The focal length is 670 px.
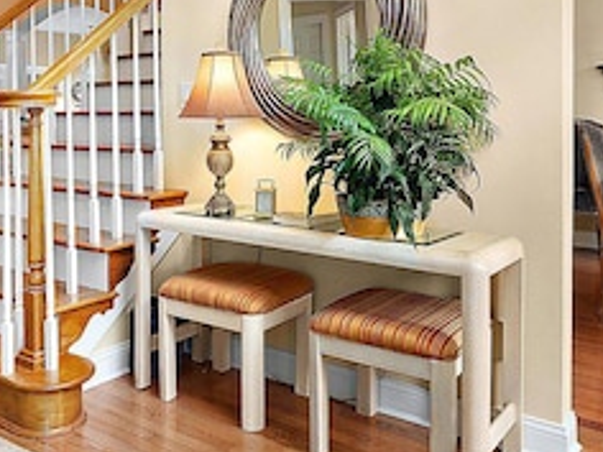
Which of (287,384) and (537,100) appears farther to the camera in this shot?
(287,384)

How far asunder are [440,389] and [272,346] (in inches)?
42.6

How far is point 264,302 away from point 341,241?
39cm

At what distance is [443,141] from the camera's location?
224 cm

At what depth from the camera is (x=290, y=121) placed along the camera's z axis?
2824 millimetres

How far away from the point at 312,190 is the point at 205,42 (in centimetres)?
114

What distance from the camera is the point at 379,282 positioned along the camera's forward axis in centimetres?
276

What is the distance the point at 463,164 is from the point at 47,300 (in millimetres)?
1598

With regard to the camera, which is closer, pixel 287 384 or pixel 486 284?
pixel 486 284

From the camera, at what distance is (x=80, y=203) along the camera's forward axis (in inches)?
134

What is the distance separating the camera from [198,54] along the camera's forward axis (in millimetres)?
3130

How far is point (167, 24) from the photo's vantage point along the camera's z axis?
10.7 feet

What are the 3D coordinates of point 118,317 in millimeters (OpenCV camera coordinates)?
(-828, 387, 3006)

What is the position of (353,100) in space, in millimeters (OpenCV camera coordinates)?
(171, -449, 2320)

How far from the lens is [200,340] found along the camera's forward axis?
3261mm

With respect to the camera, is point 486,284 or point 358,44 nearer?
point 486,284

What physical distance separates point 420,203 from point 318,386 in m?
0.70

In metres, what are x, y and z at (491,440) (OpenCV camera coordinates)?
(0.56, 0.63, 2.25)

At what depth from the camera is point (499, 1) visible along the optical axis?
232 centimetres

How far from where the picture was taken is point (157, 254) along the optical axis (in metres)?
3.01

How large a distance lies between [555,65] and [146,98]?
94.9 inches
